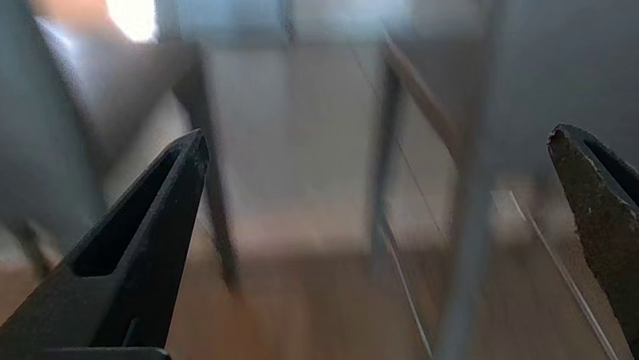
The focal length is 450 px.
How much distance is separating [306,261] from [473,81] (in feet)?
2.445

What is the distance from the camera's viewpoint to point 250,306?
0.950 metres

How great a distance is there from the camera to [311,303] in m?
0.955

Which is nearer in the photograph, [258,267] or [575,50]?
[575,50]

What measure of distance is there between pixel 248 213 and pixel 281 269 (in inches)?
8.66

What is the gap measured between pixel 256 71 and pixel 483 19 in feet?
5.697

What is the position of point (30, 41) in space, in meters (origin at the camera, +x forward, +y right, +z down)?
(0.287, -0.182, -0.088)

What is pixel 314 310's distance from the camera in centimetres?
93.9

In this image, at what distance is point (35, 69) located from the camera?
0.973 ft

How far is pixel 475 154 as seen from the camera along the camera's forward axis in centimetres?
41.6

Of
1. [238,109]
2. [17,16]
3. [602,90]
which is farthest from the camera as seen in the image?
[238,109]

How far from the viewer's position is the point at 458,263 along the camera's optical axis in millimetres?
492

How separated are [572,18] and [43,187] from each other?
433 mm

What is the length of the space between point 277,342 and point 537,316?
0.539m

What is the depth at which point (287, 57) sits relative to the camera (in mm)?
2137

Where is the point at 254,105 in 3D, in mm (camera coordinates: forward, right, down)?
(1707, -244, -284)

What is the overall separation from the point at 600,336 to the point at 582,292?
112 millimetres

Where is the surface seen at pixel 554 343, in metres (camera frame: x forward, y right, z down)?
(0.865, 0.467, 0.325)

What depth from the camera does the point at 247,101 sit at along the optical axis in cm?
174.0

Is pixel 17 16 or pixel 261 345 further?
pixel 261 345

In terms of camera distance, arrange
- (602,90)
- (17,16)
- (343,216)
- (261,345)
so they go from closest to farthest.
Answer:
1. (17,16)
2. (602,90)
3. (261,345)
4. (343,216)

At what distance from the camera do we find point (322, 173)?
1.342m

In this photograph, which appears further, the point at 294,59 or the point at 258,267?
the point at 294,59
